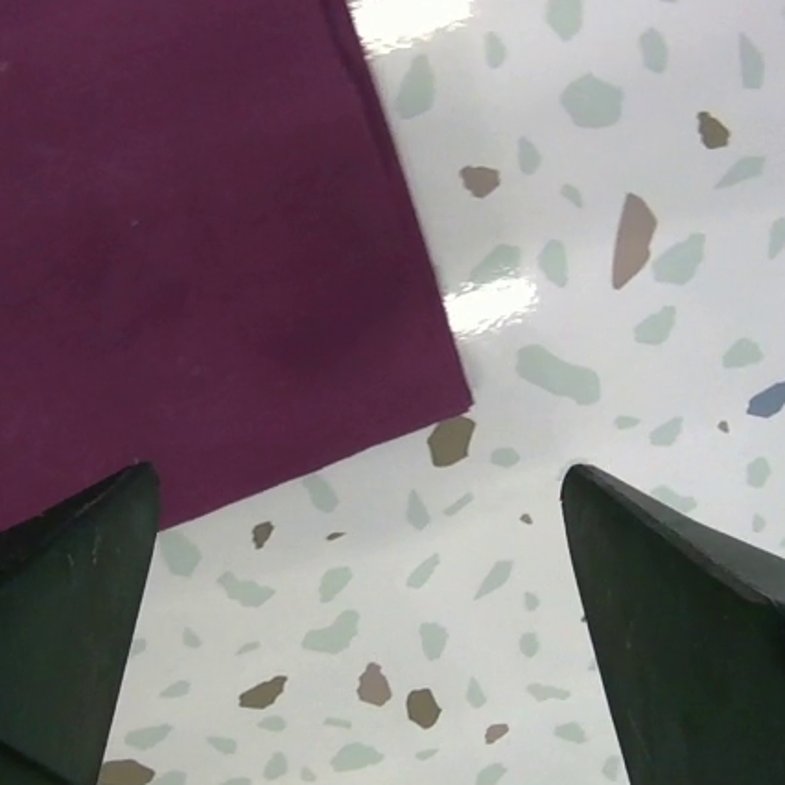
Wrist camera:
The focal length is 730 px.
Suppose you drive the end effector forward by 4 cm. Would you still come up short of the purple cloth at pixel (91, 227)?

yes

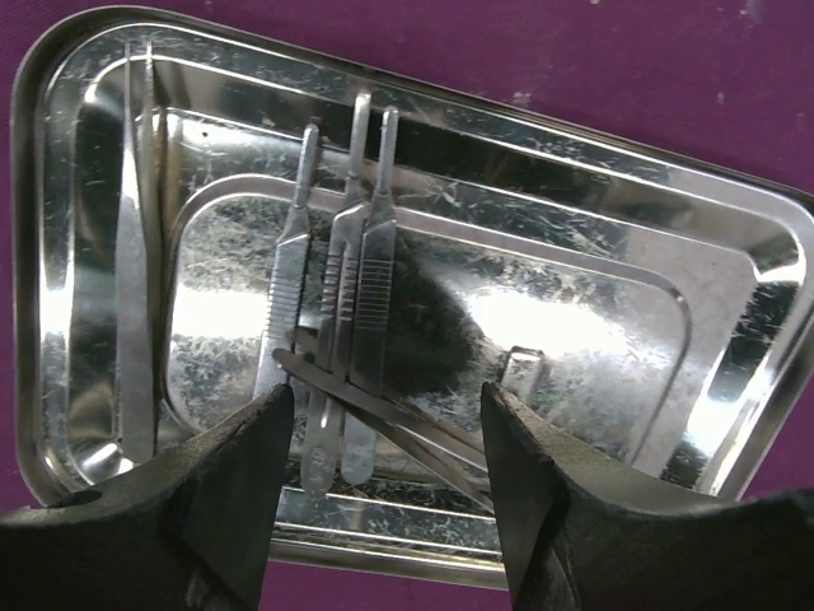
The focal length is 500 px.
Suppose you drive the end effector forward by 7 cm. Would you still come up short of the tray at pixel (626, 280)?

no

